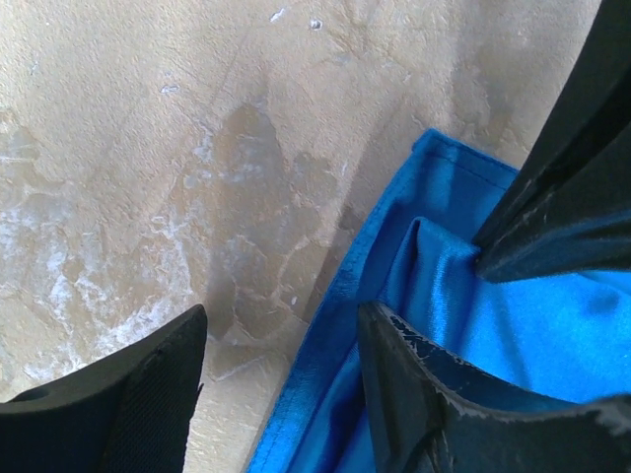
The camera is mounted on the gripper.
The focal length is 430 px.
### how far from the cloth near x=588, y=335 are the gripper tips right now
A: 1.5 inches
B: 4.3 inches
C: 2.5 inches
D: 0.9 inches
B

